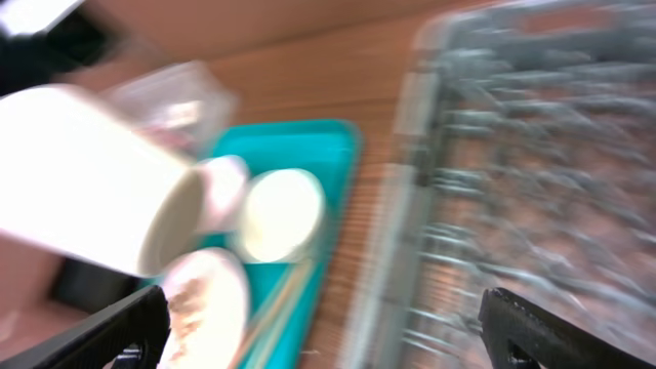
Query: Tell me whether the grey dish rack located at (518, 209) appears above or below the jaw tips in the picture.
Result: In the picture, the grey dish rack located at (518, 209) is above the jaw tips.
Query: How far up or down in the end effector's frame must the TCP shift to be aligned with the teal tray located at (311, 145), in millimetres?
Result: The TCP, moving up or down in the gripper's frame to center on the teal tray located at (311, 145), needs to go 81 mm down.
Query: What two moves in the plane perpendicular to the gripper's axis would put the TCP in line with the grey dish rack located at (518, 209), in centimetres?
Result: Move the gripper 17.6 cm to the right and 7.7 cm down.
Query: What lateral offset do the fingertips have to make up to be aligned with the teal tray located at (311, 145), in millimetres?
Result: Probably 23 mm to the left.
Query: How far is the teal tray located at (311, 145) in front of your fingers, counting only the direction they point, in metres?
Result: The teal tray located at (311, 145): 0.397 m.
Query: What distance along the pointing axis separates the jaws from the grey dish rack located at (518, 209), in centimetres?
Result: Close to 19.6 cm.
